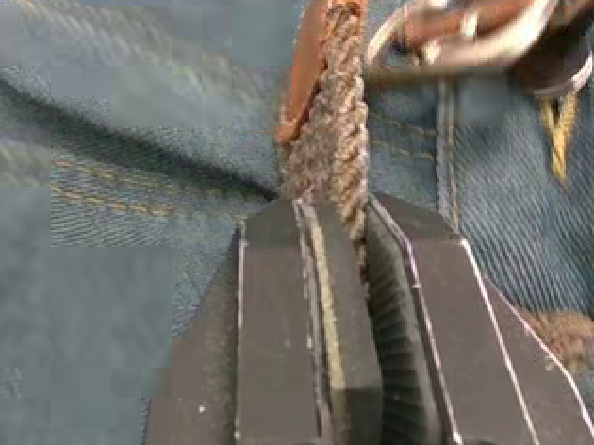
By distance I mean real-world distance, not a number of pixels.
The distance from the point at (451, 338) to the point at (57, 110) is 10.8cm.
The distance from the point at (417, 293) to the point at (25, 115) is 10.6cm.
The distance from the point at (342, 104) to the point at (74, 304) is 6.0cm.
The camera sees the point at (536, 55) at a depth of 13.5cm.
